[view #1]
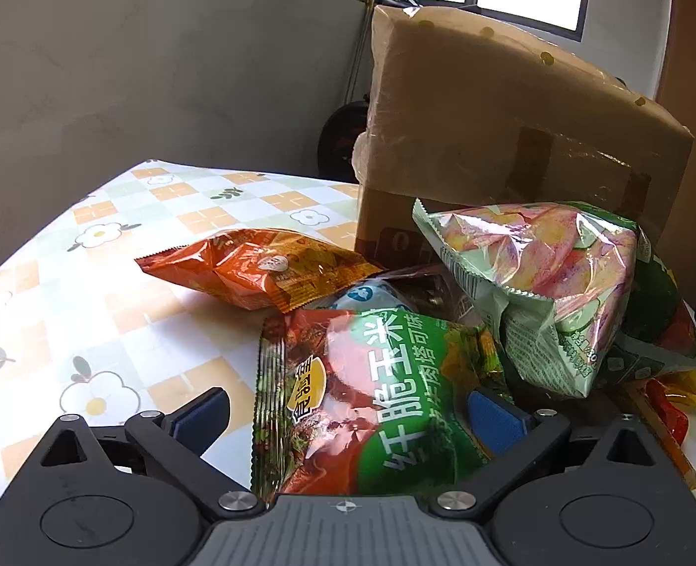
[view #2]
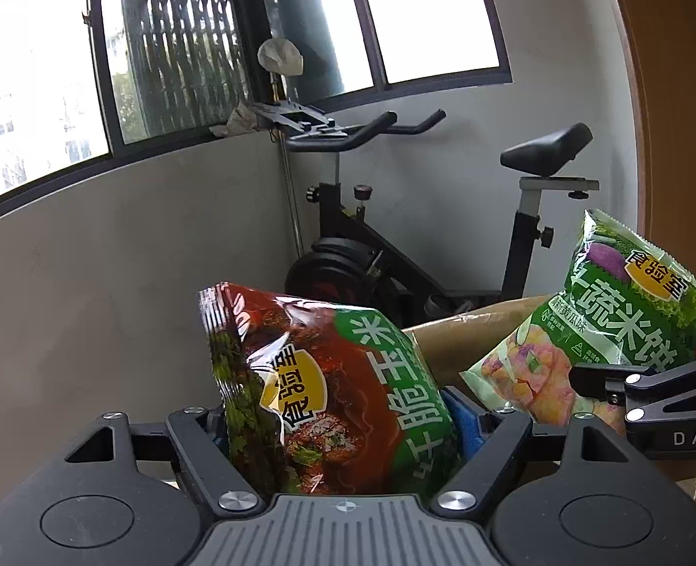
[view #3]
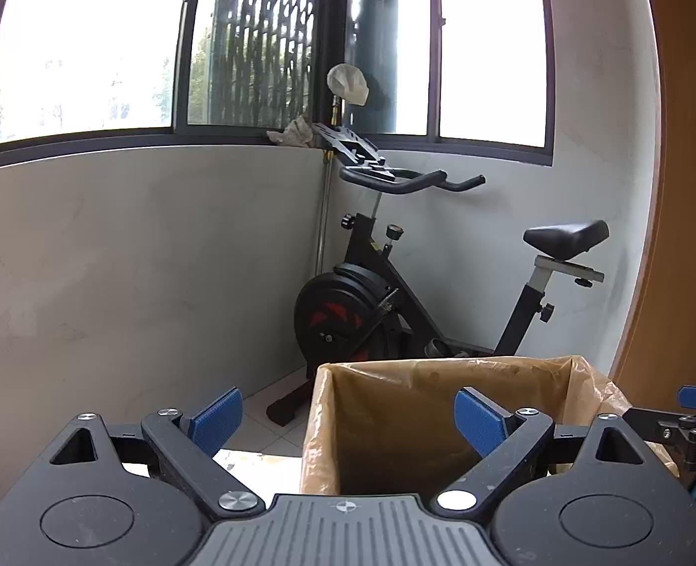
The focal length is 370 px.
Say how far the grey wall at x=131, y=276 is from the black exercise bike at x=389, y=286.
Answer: 81.9 cm
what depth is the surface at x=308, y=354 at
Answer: Estimated at 146.6 cm.
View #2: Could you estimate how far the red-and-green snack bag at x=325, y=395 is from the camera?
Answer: 10.7 cm from the camera.
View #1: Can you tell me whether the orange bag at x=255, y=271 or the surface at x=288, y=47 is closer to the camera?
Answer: Looks like the orange bag at x=255, y=271.
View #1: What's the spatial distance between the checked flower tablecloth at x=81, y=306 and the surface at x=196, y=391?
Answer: Roughly 13.9 cm.
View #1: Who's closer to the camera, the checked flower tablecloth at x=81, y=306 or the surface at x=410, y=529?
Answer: Going with the surface at x=410, y=529.
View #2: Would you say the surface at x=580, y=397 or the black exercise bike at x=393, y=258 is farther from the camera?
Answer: That's the black exercise bike at x=393, y=258.
